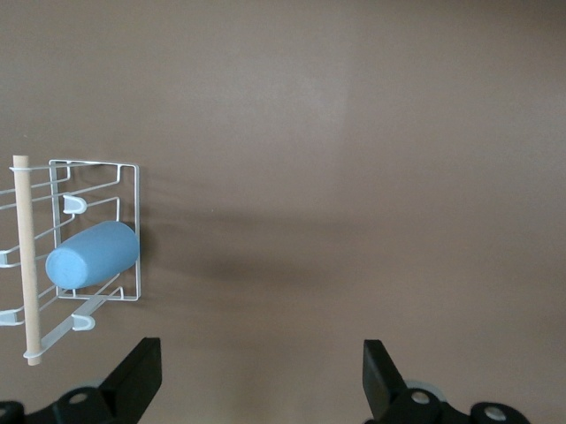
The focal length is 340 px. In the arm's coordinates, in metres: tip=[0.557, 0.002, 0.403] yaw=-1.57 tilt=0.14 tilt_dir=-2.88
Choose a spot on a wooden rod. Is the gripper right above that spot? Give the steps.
Wooden rod: at (22, 185)
Spot straight below the gripper: (270, 199)
Offset right in the image ≈ -0.266 m
Offset up in the image ≈ 0.052 m
Image right, in the arm's axes = (cos(yaw), sin(yaw)) = (cos(-1.57), sin(-1.57)) = (0.001, -1.000)
Image up, in the arm's axes = (-sin(yaw), cos(yaw)) = (1.000, 0.001)
Move = offset right * image right + offset up * image up = -0.266 * (0.001, -1.000) + 0.052 * (1.000, 0.001) = (0.052, 0.266) m
New position = tip + move = (0.557, 0.002) + (0.052, 0.266) = (0.609, 0.268) m
Distance to move = sqrt(0.052^2 + 0.266^2) = 0.271 m
Lined up (within 0.02 m)? 0.271 >= 0.02, so no
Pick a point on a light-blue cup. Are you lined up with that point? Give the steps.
Light-blue cup: at (103, 251)
Spot straight below the gripper: (270, 199)
Offset right in the image ≈ -0.218 m
Offset up in the image ≈ -0.043 m
Image right, in the arm's axes = (cos(yaw), sin(yaw)) = (cos(-1.57), sin(-1.57)) = (0.001, -1.000)
Image up, in the arm's axes = (-sin(yaw), cos(yaw)) = (1.000, 0.001)
Move = offset right * image right + offset up * image up = -0.218 * (0.001, -1.000) + (-0.043) * (1.000, 0.001) = (-0.043, 0.218) m
New position = tip + move = (0.557, 0.002) + (-0.043, 0.218) = (0.514, 0.220) m
Distance to move = sqrt((-0.043)^2 + 0.218^2) = 0.222 m
Lined up (within 0.02 m)? 0.222 >= 0.02, so no
